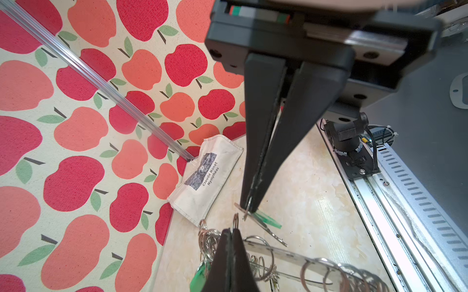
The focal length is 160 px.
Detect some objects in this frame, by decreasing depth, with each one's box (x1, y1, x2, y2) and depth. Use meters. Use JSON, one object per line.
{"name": "white fabric pouch", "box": [167, 135, 243, 227], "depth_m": 0.685}
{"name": "apple print fabric", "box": [0, 0, 245, 292], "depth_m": 0.584}

